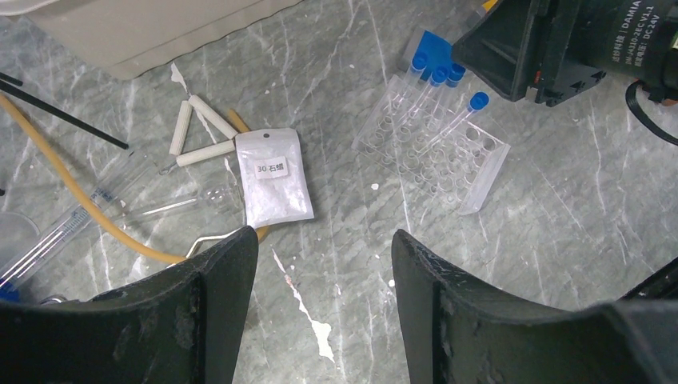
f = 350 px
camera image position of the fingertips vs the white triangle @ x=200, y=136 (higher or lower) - lower
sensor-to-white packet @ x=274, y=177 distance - 31.8 centimetres
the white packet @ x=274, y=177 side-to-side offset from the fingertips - 5.4 centimetres to the left
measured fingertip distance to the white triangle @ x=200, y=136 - 23.9 centimetres
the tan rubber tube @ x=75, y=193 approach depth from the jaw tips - 9.9 centimetres
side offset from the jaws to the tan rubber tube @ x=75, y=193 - 21.6 centimetres to the left
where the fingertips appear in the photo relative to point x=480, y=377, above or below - above
